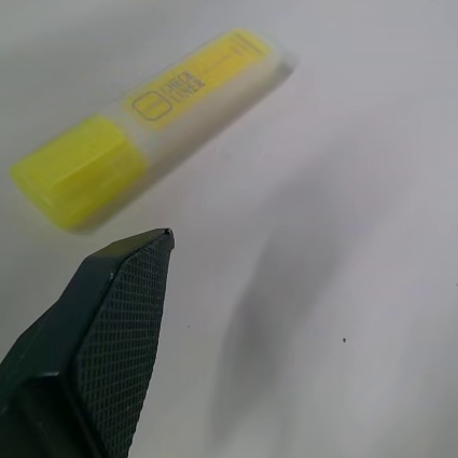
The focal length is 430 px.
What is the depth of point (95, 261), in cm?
7.4
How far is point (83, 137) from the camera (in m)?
0.14
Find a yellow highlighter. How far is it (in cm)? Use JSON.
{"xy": [167, 115], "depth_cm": 14.8}
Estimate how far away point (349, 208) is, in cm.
15.4
